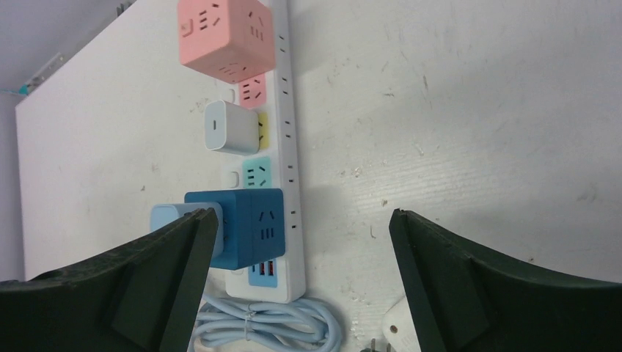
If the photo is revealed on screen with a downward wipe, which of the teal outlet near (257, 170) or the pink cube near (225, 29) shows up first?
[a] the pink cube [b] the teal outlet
a
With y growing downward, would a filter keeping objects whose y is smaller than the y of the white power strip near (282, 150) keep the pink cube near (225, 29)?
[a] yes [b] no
a
